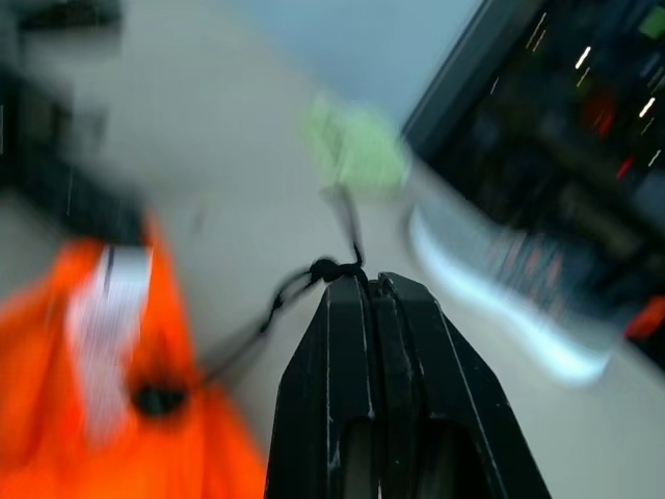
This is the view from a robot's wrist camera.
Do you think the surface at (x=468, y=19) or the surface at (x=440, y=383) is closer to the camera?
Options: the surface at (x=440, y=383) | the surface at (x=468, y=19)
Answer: the surface at (x=440, y=383)
